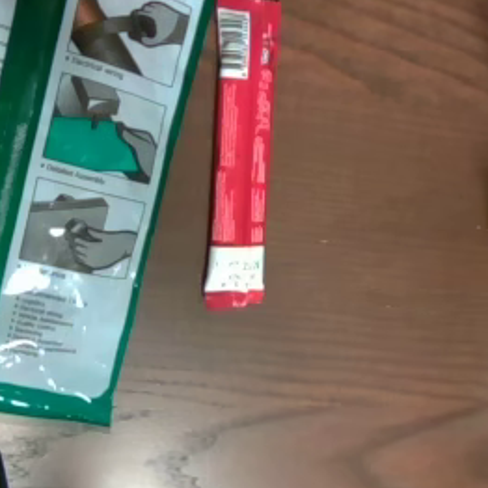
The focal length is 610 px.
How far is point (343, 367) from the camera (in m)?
0.358
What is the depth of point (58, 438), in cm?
31.6
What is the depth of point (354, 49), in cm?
32.0
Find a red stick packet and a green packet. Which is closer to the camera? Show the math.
Red stick packet: pixel (248, 12), depth ≈ 29.3 cm
Green packet: pixel (34, 49), depth ≈ 26.0 cm
Compare the depths: 26.0 < 29.3
Closer: green packet
